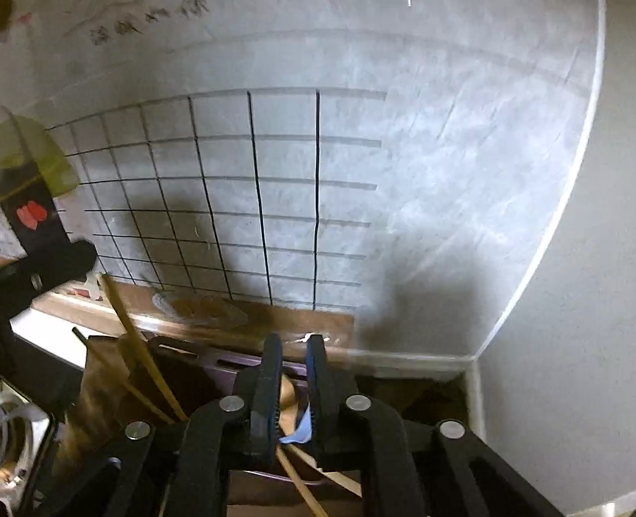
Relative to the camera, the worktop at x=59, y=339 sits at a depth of 356 mm.
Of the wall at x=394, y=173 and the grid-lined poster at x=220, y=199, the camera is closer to the wall.
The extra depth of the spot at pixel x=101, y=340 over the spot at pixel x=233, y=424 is 253 mm.
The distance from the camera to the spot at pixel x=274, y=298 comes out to 283 mm.
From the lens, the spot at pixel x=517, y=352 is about 226 mm away.
